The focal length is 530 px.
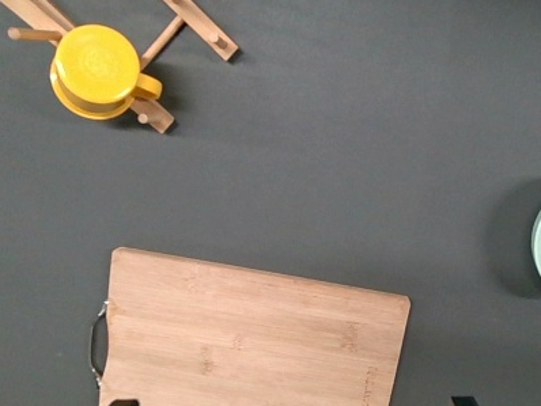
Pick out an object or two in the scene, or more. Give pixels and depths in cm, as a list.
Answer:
- board [252, 370]: 59.8 cm

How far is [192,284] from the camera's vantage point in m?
0.59

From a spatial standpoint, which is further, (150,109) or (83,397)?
(83,397)

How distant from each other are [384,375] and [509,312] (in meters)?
0.16

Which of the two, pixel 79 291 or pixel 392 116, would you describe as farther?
pixel 79 291

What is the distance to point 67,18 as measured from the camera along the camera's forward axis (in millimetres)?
576

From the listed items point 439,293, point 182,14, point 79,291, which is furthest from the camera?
point 79,291

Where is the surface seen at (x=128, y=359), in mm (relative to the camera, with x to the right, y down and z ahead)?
(-162, 180, 616)

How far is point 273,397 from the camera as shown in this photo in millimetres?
600

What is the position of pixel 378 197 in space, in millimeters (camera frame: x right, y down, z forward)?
(118, -6, 564)

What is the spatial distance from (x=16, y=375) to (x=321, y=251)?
394 mm

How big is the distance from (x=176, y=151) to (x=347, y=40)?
0.22 m

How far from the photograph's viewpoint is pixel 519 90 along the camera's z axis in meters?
0.53

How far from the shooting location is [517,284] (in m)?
0.56

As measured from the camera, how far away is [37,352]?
642 mm

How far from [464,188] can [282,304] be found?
236mm

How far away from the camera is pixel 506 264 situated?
0.56 meters

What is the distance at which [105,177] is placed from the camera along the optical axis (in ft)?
1.97
